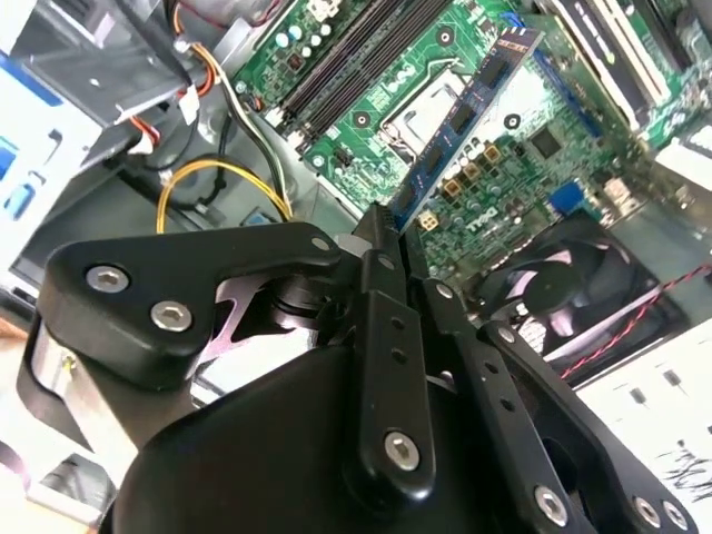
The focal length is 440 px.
370 mm: is the ram @ (467, 110) farther than that from the camera? no
What's the distance to the spot at (315, 51) from the camera position? [millimeters] A rough figure will do. Digits only. 282
is the camera less than 100 mm away from the spot at (631, 439) no
What's the distance from my viewpoint to the spot at (401, 190)? [millimeters] A rough figure will do. Digits only. 170
Which object has the greater depth, the spot at (94, 46) or the spot at (306, 20)? spot at (306, 20)
